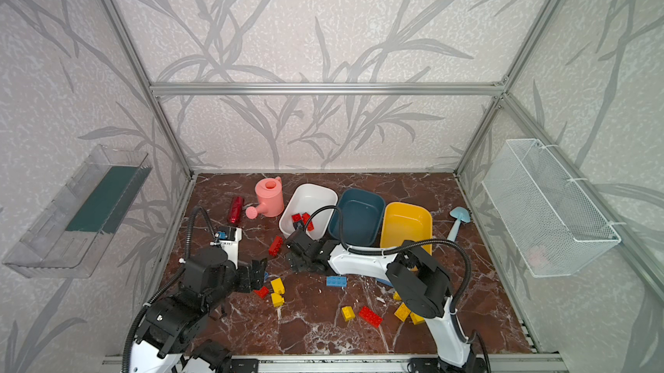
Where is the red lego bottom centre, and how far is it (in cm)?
(367, 314), 83.2 cm
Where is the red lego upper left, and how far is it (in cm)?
(273, 250), 96.5 cm
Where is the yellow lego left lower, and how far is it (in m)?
(278, 301), 0.860 m
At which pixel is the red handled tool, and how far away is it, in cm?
(236, 209), 106.3 cm
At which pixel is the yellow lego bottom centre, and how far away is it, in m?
(349, 314), 0.829 m
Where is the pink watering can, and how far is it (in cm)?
(268, 191), 101.6 cm
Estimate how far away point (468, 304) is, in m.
0.876
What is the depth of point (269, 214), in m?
1.074
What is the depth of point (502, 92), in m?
0.959
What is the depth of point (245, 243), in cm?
101.1
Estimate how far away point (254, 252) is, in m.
0.988
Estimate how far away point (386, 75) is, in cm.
95.4
